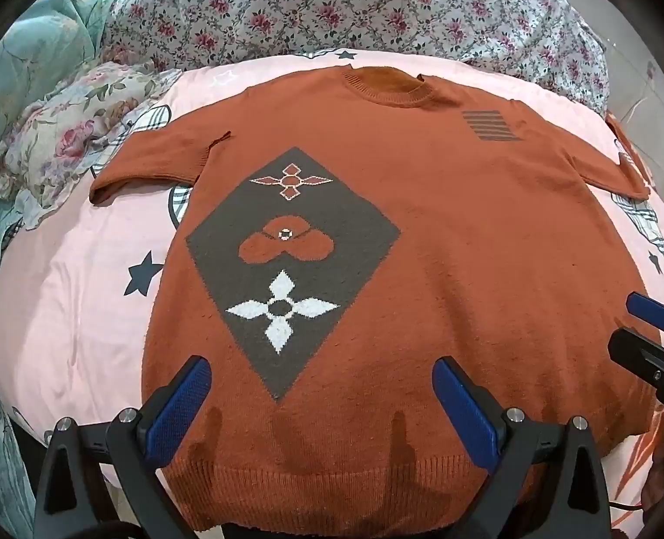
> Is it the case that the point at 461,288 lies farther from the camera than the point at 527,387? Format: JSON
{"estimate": true}
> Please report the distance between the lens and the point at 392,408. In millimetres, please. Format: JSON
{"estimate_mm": 136}
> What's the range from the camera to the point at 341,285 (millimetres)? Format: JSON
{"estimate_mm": 182}
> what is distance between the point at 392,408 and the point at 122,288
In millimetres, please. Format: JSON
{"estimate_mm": 247}
